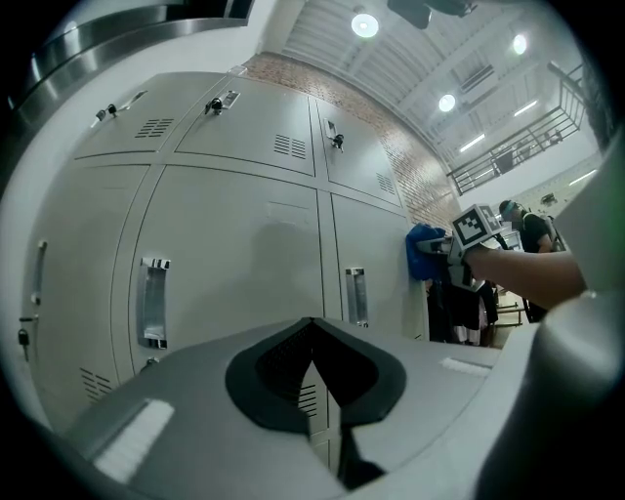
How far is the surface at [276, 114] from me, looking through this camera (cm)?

28.9 cm.

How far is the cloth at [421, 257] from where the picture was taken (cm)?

The depth is 31.3 cm.

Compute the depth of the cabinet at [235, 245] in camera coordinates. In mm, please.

Depth: 181 mm.

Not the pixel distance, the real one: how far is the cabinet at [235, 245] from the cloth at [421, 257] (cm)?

I'd say 39.1 cm.

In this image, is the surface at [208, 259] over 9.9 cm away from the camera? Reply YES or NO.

YES

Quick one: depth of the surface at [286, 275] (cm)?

About 19.9 cm from the camera.

